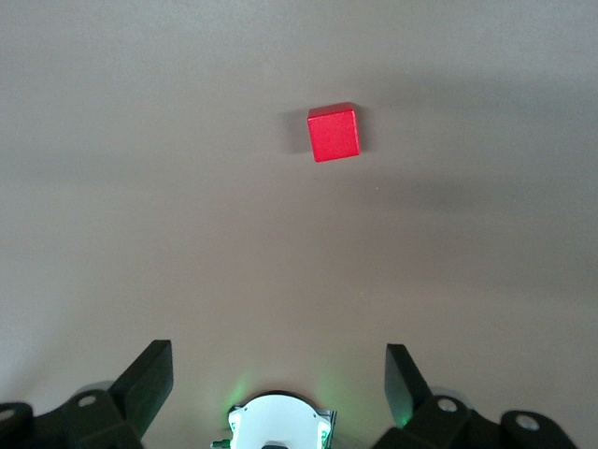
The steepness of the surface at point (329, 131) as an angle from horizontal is 3°.
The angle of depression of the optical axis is 62°.
